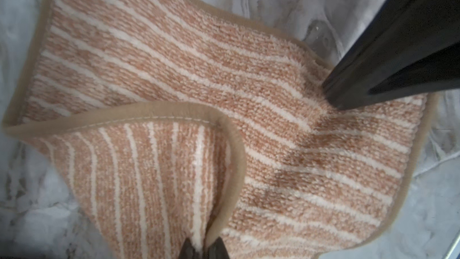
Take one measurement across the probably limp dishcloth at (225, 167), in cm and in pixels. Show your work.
Real size ≈ 23.0 cm
Endpoints: (22, 73), (373, 237)
Size in the image = sqrt((373 - 22)^2 + (237 - 73)^2) = 387 px
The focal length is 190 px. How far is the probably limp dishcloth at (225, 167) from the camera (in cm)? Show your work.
Distance = focal length * real size / size in the image = 190 * 23.0 / 387 = 11.3 cm
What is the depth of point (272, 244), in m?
0.12
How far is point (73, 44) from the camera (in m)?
0.11
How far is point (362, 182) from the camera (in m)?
0.11
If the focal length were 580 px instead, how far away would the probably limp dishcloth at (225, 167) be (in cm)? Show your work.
Distance = focal length * real size / size in the image = 580 * 23.0 / 387 = 34.5 cm
